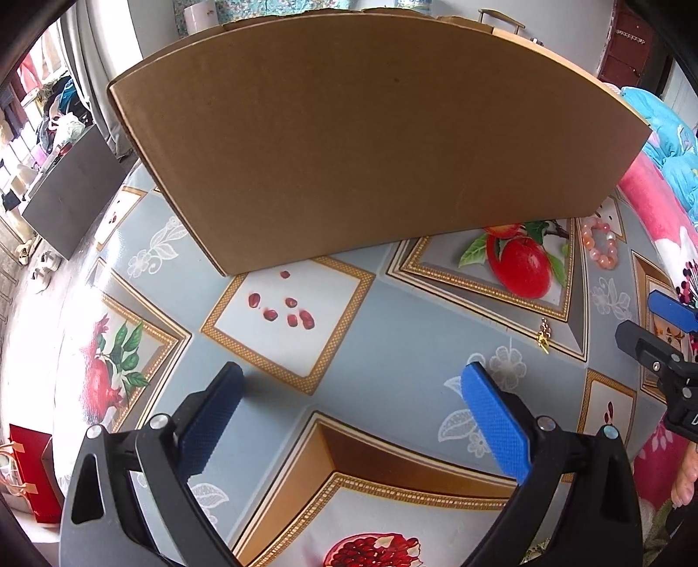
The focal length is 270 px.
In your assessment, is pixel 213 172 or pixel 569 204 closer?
pixel 213 172

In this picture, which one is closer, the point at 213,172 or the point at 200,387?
the point at 213,172

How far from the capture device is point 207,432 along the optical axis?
0.236 feet

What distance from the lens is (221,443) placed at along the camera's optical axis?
0.319ft

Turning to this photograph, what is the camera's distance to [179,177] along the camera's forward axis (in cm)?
7.2

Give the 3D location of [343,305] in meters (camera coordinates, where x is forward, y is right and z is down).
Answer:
(0.128, -0.003, 0.005)

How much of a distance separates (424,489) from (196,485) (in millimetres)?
104

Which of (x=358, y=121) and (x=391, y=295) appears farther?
(x=391, y=295)

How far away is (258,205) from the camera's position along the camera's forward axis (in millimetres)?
95

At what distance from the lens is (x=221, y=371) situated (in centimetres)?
9.6

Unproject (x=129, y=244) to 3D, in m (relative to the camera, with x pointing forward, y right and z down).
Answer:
(0.149, -0.166, -0.037)

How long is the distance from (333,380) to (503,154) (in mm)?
125

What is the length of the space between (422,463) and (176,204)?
143mm

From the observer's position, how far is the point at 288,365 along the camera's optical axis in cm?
11.5

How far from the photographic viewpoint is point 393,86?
0.199ft

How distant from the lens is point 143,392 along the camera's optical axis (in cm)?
10.6

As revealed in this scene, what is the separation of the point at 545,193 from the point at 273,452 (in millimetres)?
200

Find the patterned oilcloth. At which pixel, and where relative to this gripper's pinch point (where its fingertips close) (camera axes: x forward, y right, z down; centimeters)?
(393, 340), offset (-1.1, 2.0, -1.4)
